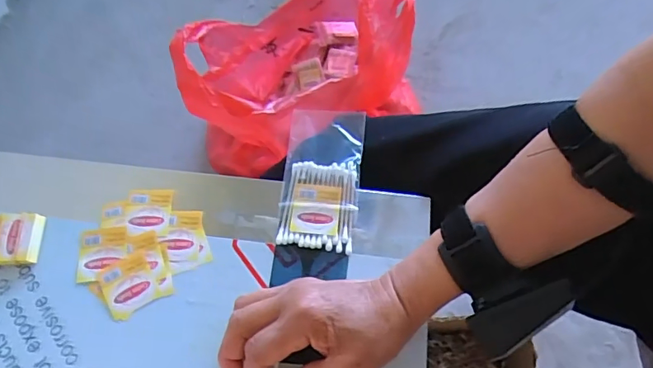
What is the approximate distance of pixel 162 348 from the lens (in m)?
0.363

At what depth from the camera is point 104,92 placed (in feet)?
3.492

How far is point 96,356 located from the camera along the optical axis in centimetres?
36.1

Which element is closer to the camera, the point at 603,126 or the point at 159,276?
the point at 603,126

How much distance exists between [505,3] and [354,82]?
1.872ft

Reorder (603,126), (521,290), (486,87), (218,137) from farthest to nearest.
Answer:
(486,87)
(218,137)
(521,290)
(603,126)

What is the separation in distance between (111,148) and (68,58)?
302mm

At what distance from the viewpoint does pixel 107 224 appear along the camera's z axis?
0.404 metres

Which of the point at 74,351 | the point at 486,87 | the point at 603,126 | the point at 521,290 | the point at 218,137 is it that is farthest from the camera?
the point at 486,87

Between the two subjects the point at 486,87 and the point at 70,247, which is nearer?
the point at 70,247

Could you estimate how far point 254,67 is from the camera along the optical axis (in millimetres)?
892

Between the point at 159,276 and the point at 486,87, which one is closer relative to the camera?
the point at 159,276

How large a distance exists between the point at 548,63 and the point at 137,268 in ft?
3.250

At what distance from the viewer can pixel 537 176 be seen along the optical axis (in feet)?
0.989

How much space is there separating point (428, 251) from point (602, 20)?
1.038 m

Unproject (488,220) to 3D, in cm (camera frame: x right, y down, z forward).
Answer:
(10.7, 2.4, 32.1)

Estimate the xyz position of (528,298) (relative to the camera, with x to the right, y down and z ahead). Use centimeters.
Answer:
(13.2, 7.5, 31.9)

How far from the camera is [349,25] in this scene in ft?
3.183

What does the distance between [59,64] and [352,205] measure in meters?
0.994

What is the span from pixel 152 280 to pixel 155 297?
0.53 inches

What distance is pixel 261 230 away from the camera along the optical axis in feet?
1.328

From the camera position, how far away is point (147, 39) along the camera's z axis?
3.781ft

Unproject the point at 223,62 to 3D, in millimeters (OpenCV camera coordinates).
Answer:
(-174, -206, 822)
